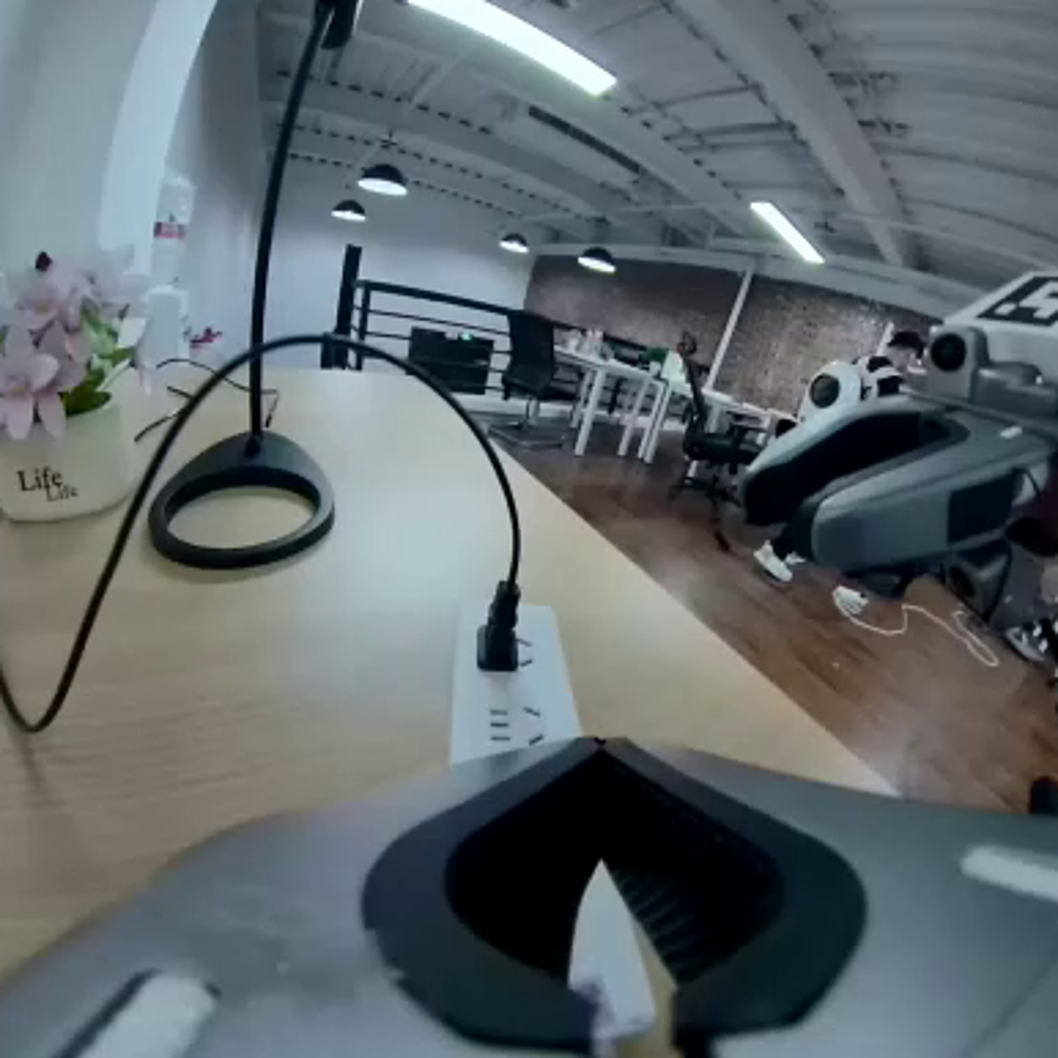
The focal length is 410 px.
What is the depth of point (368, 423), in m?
0.507
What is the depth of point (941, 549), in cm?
10.8
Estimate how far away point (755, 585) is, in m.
2.026
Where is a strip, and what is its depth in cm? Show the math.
Pixel: (513, 703)
Endpoints: (453, 682), (568, 682)
Apparent size = 568 − 453 = 115 px
Real size ≈ 5.5 cm
Depth = focal length × real size ÷ apparent size = 410 × 5.5 ÷ 115 = 19.6 cm
